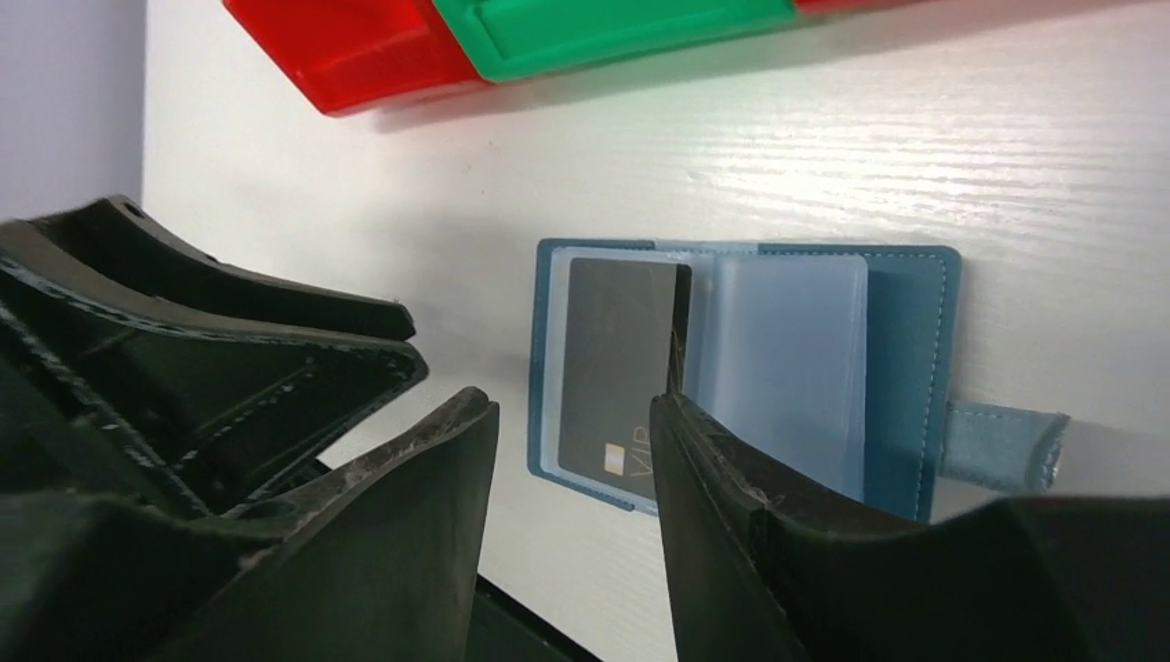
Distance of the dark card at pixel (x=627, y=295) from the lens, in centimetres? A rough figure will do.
Roughly 22 cm from the viewpoint.

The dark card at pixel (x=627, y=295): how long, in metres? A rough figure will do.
0.09 m end to end.

